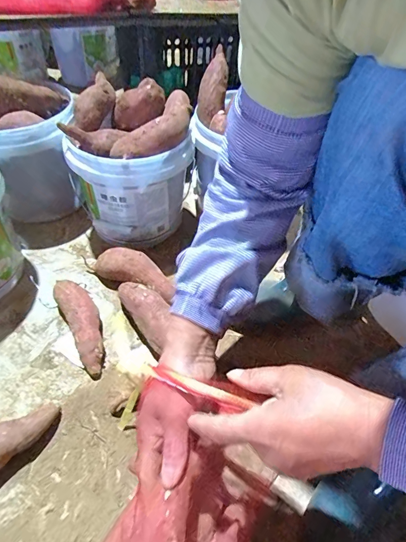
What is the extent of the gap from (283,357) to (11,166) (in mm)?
557

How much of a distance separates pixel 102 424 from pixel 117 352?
10.2cm

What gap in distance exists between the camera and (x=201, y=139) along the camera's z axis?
0.61 m

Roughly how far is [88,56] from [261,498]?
1.24m

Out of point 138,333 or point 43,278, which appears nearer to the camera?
point 138,333

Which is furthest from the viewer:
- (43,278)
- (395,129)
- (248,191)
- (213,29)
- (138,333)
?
(213,29)

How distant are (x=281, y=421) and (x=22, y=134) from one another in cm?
55.7

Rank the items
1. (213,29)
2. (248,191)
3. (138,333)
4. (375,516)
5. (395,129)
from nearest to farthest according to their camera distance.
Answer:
(395,129)
(248,191)
(375,516)
(138,333)
(213,29)

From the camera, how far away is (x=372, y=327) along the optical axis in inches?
22.54

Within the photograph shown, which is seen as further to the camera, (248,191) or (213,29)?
(213,29)

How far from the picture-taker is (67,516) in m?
0.39

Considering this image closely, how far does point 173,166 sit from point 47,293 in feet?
0.95

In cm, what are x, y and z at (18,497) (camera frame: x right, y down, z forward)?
(-20.9, 25.6, 40.1)

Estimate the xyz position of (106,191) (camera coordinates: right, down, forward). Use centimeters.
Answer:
(-15.1, -12.4, 55.7)

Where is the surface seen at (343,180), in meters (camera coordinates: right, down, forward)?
(0.107, -0.068, 0.268)

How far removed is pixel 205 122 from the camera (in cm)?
61.3

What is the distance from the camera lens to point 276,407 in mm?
253

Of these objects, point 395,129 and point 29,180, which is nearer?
point 395,129

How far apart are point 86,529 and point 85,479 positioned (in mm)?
49

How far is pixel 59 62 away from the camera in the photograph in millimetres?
1156

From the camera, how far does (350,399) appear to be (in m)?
0.24

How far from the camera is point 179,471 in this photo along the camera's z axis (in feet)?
0.99

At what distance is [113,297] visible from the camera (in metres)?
0.59
